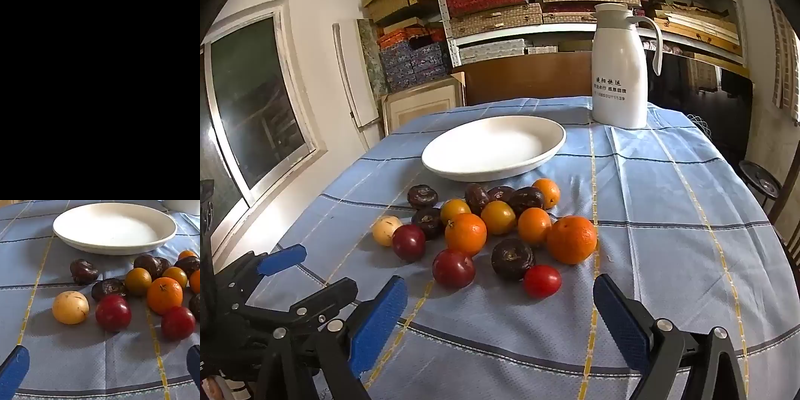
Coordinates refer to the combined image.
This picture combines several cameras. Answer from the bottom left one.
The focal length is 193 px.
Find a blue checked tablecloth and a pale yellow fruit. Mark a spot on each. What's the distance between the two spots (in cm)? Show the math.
Blue checked tablecloth: at (79, 369), depth ≈ 18.3 cm
Pale yellow fruit: at (70, 307), depth ≈ 21.2 cm
Offset in the image plane ≈ 6.3 cm
Depth offset = 21.2 − 18.3 = 2.9 cm
Straight-line distance = √(offset in the image plane² + depth offset²) = √(6.3² + 2.9²) = 6.9 cm
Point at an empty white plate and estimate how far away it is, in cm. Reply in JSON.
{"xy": [115, 227], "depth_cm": 41.8}
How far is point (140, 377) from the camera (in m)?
0.174
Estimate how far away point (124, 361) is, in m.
0.190
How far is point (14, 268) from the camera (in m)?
0.318
